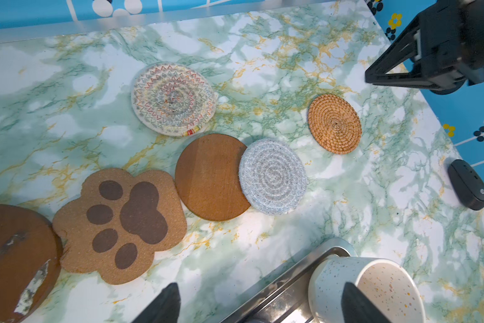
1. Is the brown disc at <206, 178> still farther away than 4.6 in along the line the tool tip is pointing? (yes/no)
Yes
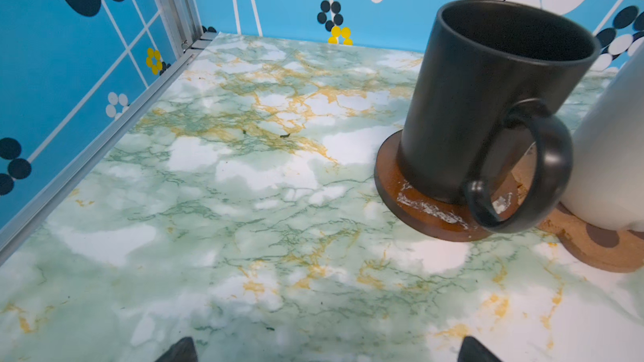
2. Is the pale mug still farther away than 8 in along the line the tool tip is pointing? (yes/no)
No
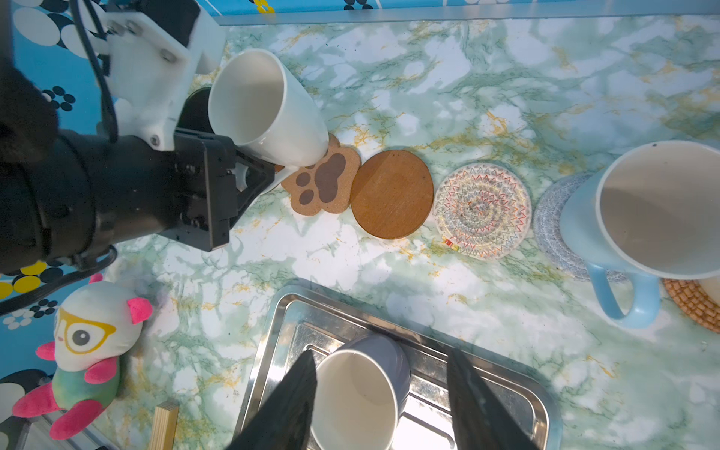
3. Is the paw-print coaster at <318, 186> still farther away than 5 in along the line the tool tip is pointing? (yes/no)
Yes
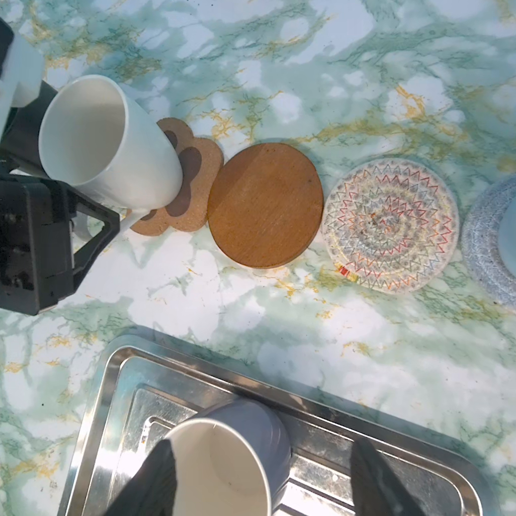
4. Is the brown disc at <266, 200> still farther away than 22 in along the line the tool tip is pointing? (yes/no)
No
